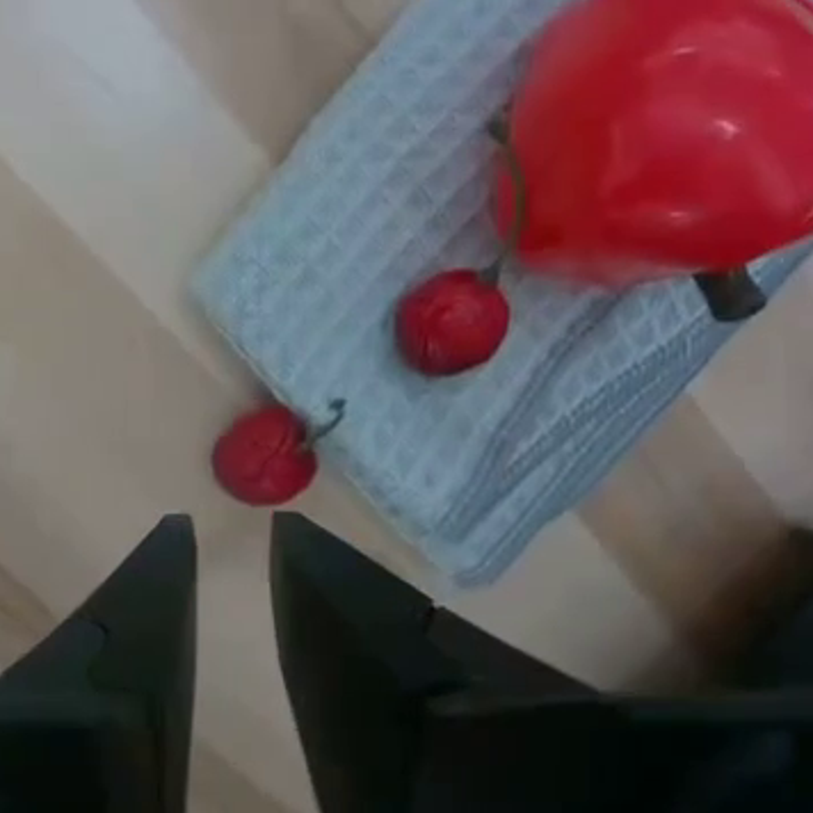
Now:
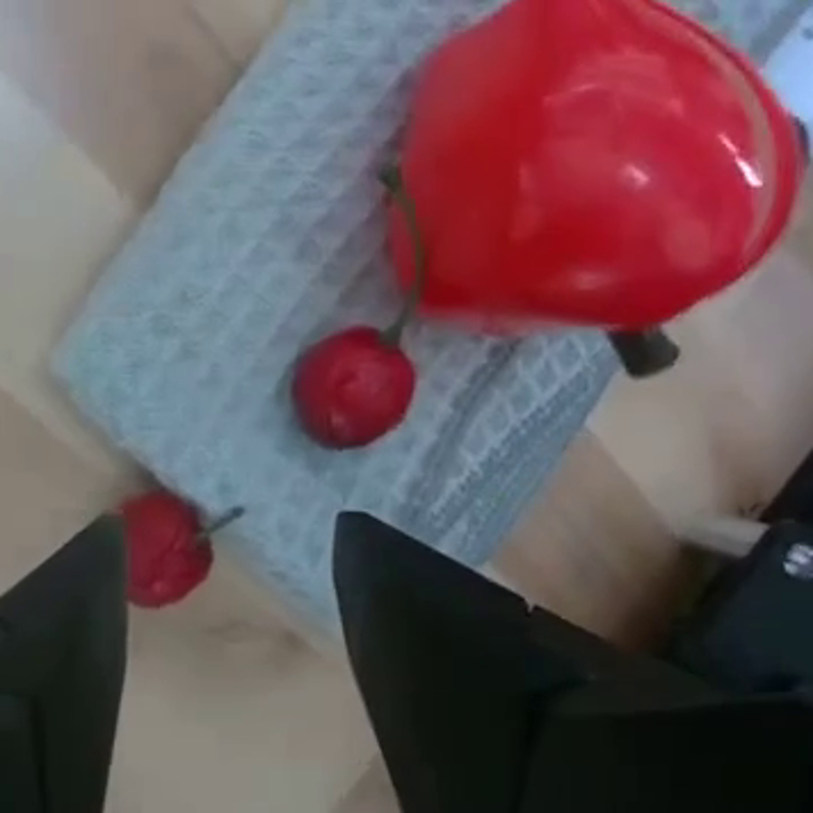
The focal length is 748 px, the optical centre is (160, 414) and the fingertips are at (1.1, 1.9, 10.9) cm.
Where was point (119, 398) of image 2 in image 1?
[245, 316]
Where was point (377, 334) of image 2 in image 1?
[476, 275]
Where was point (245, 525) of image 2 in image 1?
[346, 433]
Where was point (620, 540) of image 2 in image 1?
[719, 510]
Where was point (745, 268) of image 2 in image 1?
out of view
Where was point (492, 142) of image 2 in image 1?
[589, 97]
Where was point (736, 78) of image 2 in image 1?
out of view
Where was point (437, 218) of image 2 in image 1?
[536, 166]
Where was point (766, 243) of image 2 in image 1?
out of view
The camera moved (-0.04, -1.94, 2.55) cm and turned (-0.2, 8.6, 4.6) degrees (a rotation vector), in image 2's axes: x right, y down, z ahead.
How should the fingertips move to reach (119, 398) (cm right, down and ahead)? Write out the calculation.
Match in image 1: (245, 316)
Lens distortion: small
Corrected for the turn = (245, 316) rotated by (0.2, -8.6, -4.6) degrees = (124, 312)
Disparity in y = 312 - 398 = -86 px
Pixels from centre = 312 - 414 = -102 px
Depth = (focal length · move down - pixels from centre · move ahead) / disparity = (748 · (-1.94) - (-102) · 2.55) / (-86) = (-1451.12 - (-260.1)) / (-86) = -1191.02 / (-86) = 13.8 cm
Right of the camera = (x - centre x) · depth / focal length = (119 - 160) · 13.8 / 748 = -0.8 cm
Down from the camera = (y - centre y) · depth / focal length = (398 - 414) · 13.8 / 748 = -0.3 cm
From the fingertips = (right, down, depth) - fingertips = (-0.8, -0.3, 13.8) - (1.1, 1.9, 10.9) = (-1.9, -2.2, 2.9) cm
Between the fingers? no
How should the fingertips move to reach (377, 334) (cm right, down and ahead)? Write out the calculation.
Match in image 1: (476, 275)
Lens distortion: small
Corrected for the turn = (476, 275) rotated by (0.2, -8.6, -4.6) degrees = (340, 260)
Disparity in y = 260 - 334 = -74 px
Pixels from centre = 260 - 414 = -154 px
Depth = (focal length · move down - pixels from centre · move ahead) / disparity = (748 · (-1.94) - (-154) · 2.55) / (-74) = (-1451.12 - (-392.7)) / (-74) = -1058.42 / (-74) = 14.3 cm
Right of the camera = (x - centre x) · depth / focal length = (377 - 160) · 14.3 / 748 = 4.1 cm
Down from the camera = (y - centre y) · depth / focal length = (334 - 414) · 14.3 / 748 = -1.5 cm
From the fingertips = (right, down, depth) - fingertips = (4.1, -1.5, 14.3) - (1.1, 1.9, 10.9) = (3.0, -3.4, 3.4) cm
Between the fingers? no
